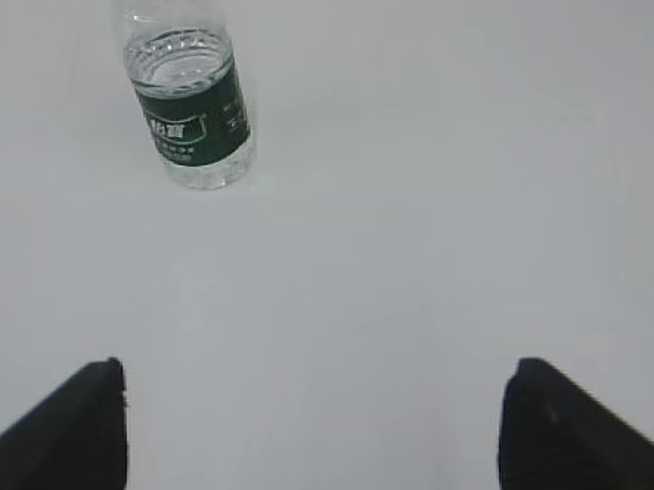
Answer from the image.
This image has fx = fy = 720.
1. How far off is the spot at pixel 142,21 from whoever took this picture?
13.3 inches.
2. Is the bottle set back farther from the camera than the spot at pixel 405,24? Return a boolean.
False
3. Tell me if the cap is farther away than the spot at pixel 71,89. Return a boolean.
I can't find the cap in this picture.
